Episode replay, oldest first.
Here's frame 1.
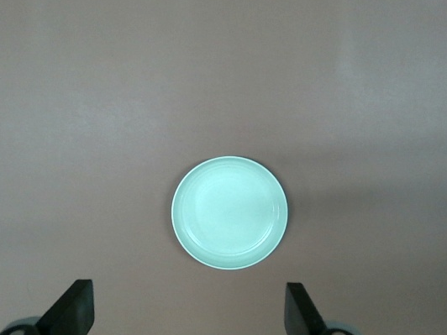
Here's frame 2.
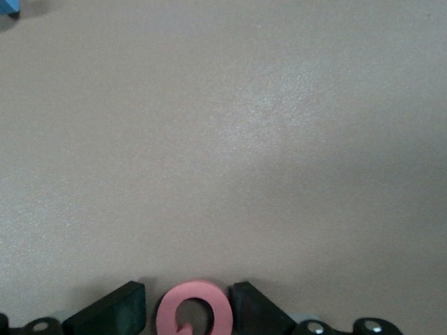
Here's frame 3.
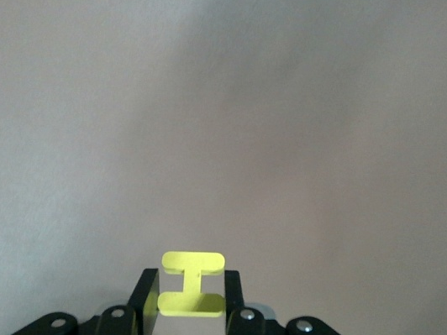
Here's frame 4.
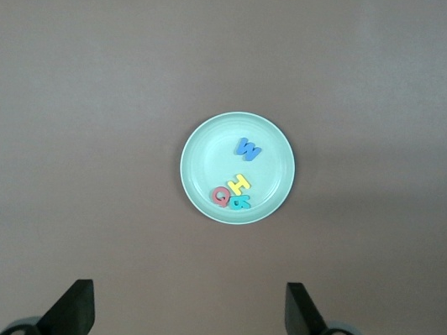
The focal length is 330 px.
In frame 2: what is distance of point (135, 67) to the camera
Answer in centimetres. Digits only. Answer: 15.3
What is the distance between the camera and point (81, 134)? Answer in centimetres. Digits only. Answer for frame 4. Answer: 58.9
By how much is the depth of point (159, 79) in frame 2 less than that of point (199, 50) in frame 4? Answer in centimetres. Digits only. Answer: 41.6
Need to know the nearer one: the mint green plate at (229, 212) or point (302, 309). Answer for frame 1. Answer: point (302, 309)
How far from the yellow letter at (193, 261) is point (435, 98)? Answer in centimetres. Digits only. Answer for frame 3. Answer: 34.8
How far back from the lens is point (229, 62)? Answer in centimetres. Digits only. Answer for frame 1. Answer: 56.4
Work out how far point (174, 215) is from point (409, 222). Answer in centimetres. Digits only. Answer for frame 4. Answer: 44.2
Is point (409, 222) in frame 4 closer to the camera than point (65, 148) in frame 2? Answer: no
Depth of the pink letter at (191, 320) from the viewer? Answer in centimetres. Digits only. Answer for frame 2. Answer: 14.2
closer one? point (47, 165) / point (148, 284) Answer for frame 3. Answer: point (148, 284)
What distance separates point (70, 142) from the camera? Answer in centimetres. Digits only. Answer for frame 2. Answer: 14.7
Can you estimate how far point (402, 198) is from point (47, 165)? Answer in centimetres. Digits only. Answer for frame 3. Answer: 38.5
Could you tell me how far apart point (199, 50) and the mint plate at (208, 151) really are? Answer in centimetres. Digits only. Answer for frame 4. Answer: 17.6
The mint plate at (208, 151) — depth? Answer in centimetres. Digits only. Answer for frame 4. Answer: 59.3
